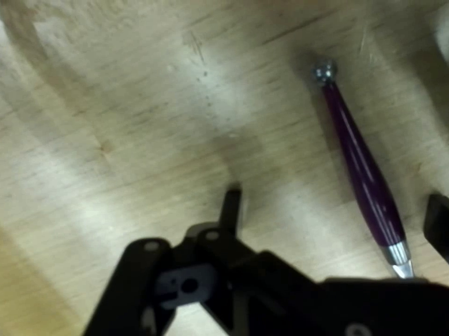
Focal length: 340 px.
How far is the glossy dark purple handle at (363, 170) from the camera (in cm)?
13.6
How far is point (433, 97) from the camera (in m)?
0.14
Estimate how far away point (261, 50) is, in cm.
13.5
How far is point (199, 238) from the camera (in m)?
0.11
